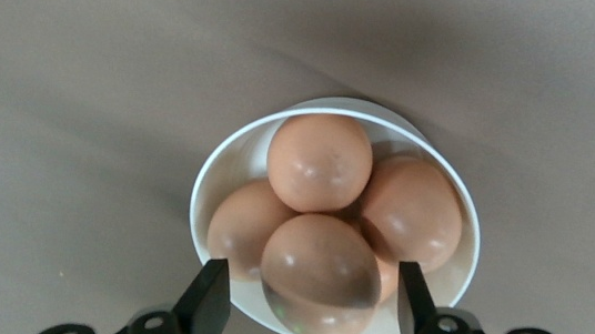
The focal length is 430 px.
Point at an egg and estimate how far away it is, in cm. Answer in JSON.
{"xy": [318, 151], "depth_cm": 15.3}
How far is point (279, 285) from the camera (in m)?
0.146
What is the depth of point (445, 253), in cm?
16.3
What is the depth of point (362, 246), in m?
0.153
